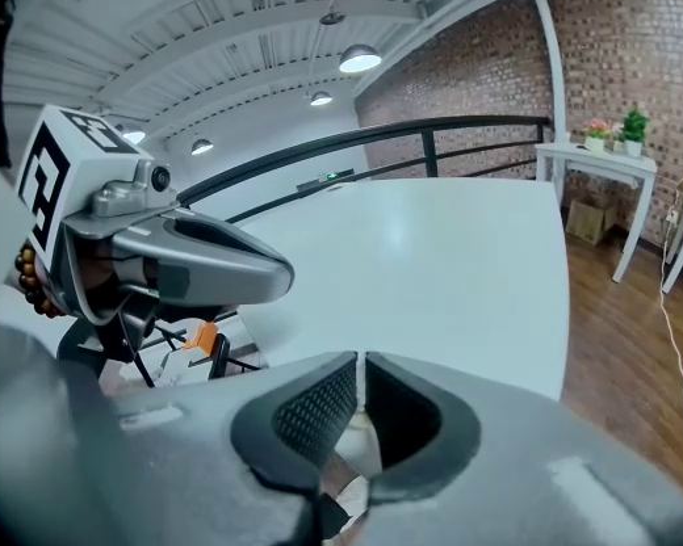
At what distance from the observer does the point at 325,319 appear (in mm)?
198

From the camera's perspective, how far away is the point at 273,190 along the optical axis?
4.734 metres

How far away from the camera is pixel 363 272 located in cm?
24.6

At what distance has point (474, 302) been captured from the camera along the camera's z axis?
0.154 meters

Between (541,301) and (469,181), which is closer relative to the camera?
(541,301)

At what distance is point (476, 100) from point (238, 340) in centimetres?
343.2

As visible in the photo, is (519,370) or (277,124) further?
(277,124)

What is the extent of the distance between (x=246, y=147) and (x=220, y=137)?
73.4cm

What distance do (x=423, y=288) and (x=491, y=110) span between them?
2.783 meters

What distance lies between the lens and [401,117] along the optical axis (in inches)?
116.89

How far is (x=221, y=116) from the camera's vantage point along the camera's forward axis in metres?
3.633

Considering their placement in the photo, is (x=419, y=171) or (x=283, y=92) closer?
(x=419, y=171)

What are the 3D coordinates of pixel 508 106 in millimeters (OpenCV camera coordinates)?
(1767, -1761, 1254)

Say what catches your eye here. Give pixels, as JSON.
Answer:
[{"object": "tissue", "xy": [357, 439]}]

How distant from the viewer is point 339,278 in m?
0.248

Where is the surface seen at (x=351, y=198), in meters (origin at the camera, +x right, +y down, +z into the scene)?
(0.027, -0.216, 0.552)

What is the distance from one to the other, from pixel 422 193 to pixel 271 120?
5320 millimetres

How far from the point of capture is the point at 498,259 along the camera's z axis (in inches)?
7.22
